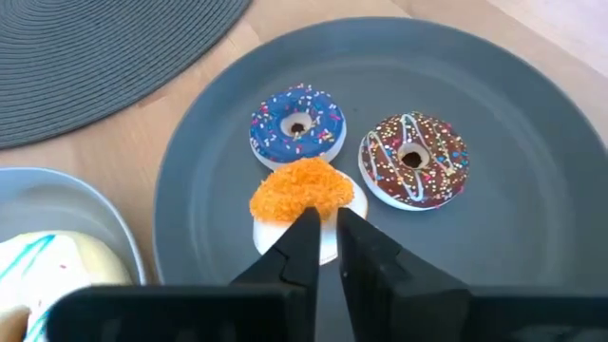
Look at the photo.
Set the gripper width for the mini donut located at (412, 150): how wide is it, in m?
=> about 0.05 m
i need the depth for the grey plate located at (518, 233)
Use m.
=> about 0.13 m
